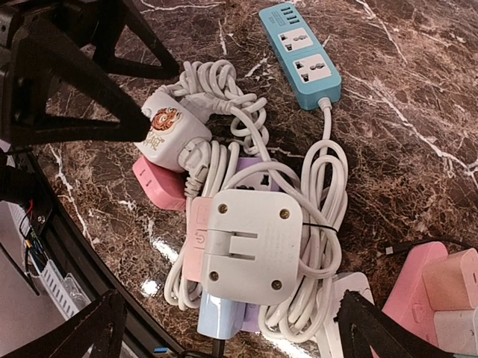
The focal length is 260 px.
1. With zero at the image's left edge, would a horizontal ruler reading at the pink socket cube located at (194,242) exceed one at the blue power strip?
no
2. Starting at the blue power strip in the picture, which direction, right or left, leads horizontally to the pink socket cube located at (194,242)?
left
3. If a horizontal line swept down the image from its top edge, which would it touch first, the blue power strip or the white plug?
the blue power strip
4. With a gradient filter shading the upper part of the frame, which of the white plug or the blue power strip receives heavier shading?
the blue power strip
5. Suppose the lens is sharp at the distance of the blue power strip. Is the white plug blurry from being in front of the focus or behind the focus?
in front of the focus
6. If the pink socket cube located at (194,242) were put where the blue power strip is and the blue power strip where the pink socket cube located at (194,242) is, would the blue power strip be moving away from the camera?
no
